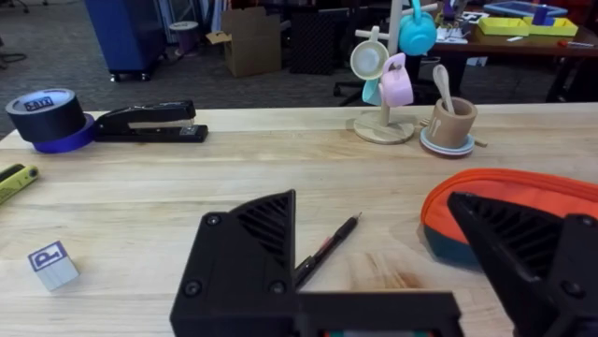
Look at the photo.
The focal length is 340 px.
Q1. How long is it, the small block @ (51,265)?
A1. 4.2 cm.

